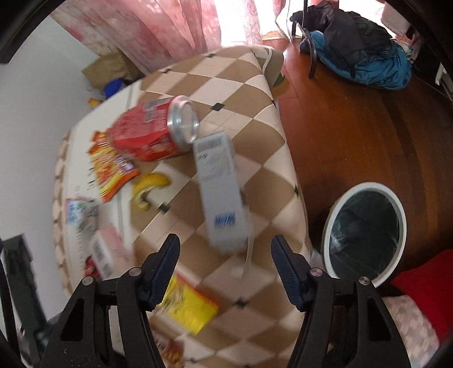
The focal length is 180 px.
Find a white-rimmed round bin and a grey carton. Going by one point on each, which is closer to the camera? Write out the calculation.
White-rimmed round bin: at (365, 234), depth ≈ 42.5 cm
Grey carton: at (220, 192), depth ≈ 15.7 cm
Compare the depths: 15.7 < 42.5
Closer: grey carton
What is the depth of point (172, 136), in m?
0.159
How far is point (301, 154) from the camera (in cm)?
60.4
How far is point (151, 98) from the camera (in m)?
0.241
